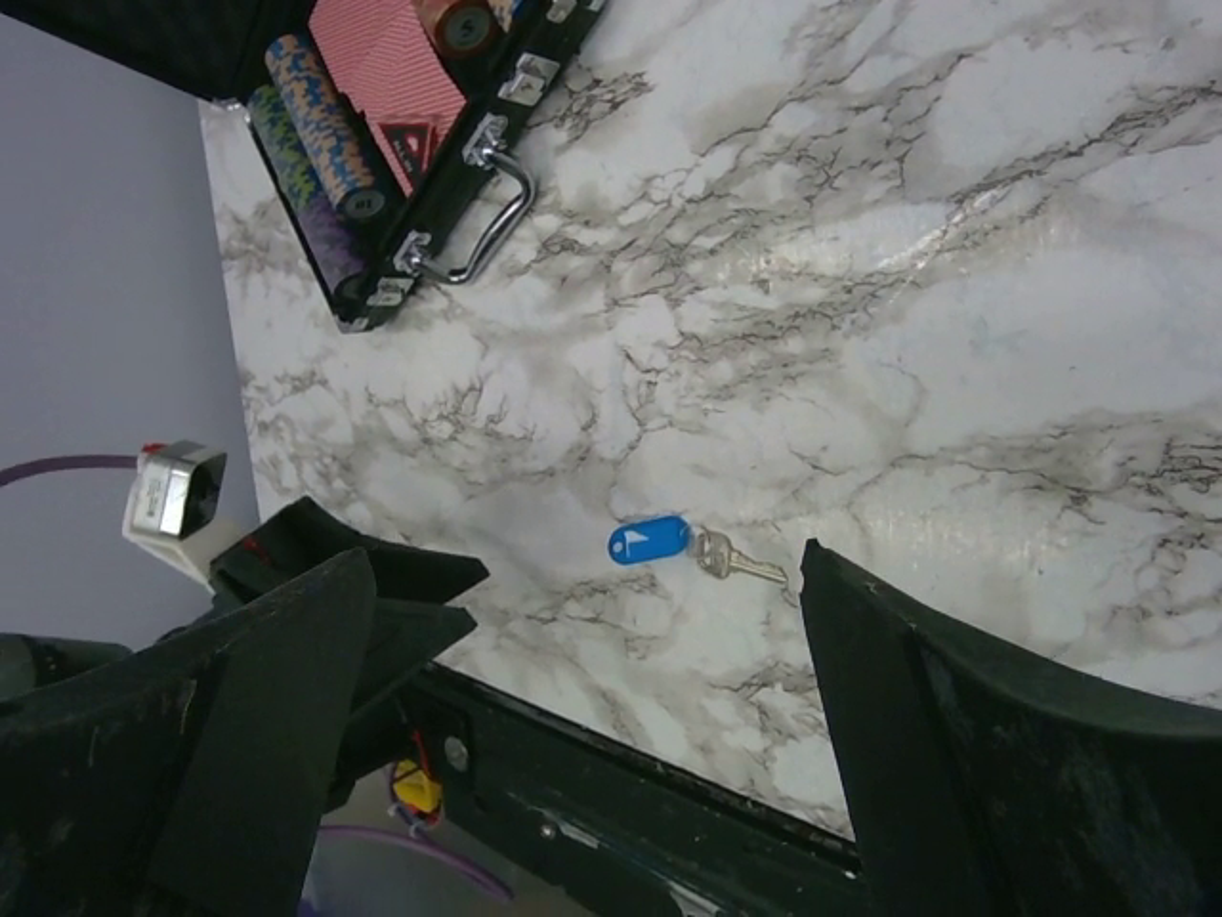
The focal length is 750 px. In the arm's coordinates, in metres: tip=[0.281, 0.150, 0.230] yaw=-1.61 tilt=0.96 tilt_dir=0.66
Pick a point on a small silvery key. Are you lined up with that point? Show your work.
Small silvery key: pixel (718, 558)
Where the gripper would land if lowered vertically: (956, 432)
Gap right in the image ≈ -0.116 m
Gap up in the image ≈ -0.079 m
Image right, in the arm's axes = (cos(yaw), sin(yaw)) = (cos(-1.61), sin(-1.61)) = (-0.039, -0.999)
Image up, in the arm's axes = (-sin(yaw), cos(yaw)) = (0.999, -0.039)
Move = gap right × image right + gap up × image up = -0.116 × (-0.039, -0.999) + (-0.079) × (0.999, -0.039) = (-0.074, 0.119) m
Target = tip + move = (0.281, 0.150) + (-0.074, 0.119) = (0.207, 0.269) m
Length of the move = √((-0.074)² + 0.119²) = 0.140 m
Lined up (within 0.02 m)? 0.140 ≥ 0.02, so no
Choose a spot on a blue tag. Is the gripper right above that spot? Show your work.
Blue tag: pixel (638, 543)
Where the gripper would land if lowered vertically: (956, 432)
Gap right in the image ≈ -0.158 m
Gap up in the image ≈ -0.075 m
Image right, in the arm's axes = (cos(yaw), sin(yaw)) = (cos(-1.61), sin(-1.61)) = (-0.039, -0.999)
Image up, in the arm's axes = (-sin(yaw), cos(yaw)) = (0.999, -0.039)
Move = gap right × image right + gap up × image up = -0.158 × (-0.039, -0.999) + (-0.075) × (0.999, -0.039) = (-0.069, 0.161) m
Target = tip + move = (0.281, 0.150) + (-0.069, 0.161) = (0.212, 0.311) m
Length of the move = √((-0.069)² + 0.161²) = 0.175 m
Lined up (within 0.02 m)? 0.175 ≥ 0.02, so no
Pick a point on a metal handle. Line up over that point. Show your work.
Metal handle: pixel (489, 153)
Where the gripper would land if lowered vertically: (956, 432)
Gap right in the image ≈ -0.244 m
Gap up in the image ≈ 0.137 m
Image right, in the arm's axes = (cos(yaw), sin(yaw)) = (cos(-1.61), sin(-1.61)) = (-0.039, -0.999)
Image up, in the arm's axes = (-sin(yaw), cos(yaw)) = (0.999, -0.039)
Move = gap right × image right + gap up × image up = -0.244 × (-0.039, -0.999) + 0.137 × (0.999, -0.039) = (0.146, 0.238) m
Target = tip + move = (0.281, 0.150) + (0.146, 0.238) = (0.427, 0.388) m
Length of the move = √(0.146² + 0.238²) = 0.279 m
Lined up before moving (within 0.02 m)? 0.279 ≥ 0.02, so no
